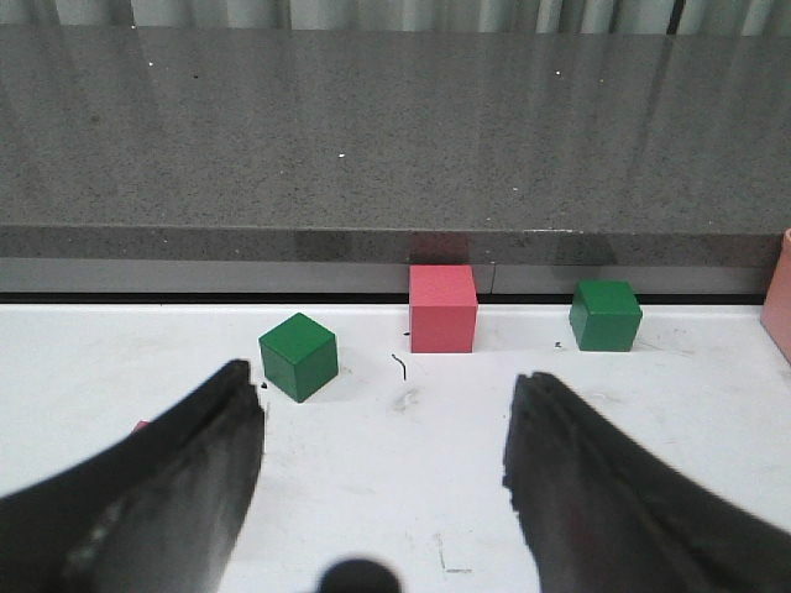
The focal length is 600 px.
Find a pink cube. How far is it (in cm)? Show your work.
Location: (443, 302)
Edge pixels: (443, 266), (443, 352)
Apparent span = 352 - 266 = 86 px
Physical span ≈ 8.2 cm
Depth = focal length · physical span / apparent span = 600 · 8.2 / 86 = 57.2 cm
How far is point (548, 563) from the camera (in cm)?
9.8
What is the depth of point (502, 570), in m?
0.41
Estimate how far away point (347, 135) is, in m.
0.73
